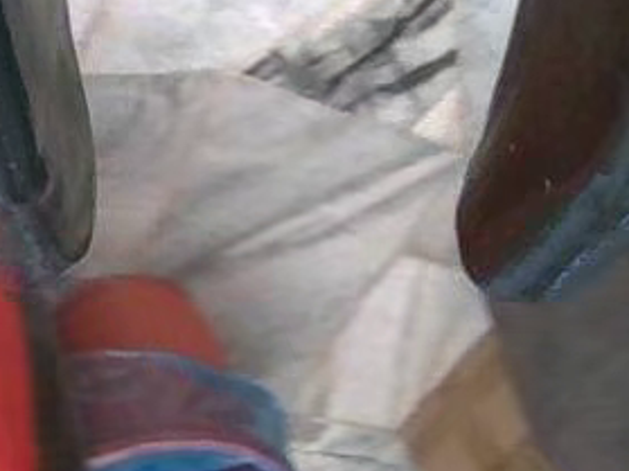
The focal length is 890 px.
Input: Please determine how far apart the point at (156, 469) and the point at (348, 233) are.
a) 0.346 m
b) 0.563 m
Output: a
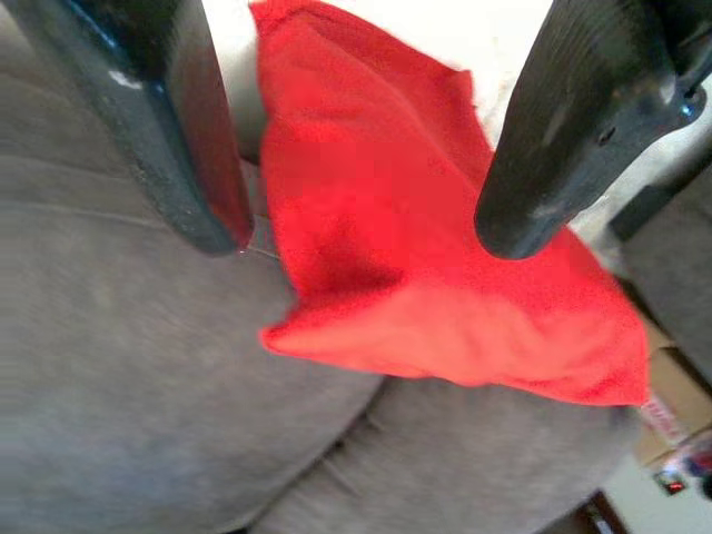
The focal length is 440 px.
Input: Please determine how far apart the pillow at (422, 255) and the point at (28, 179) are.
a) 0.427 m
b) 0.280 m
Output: b
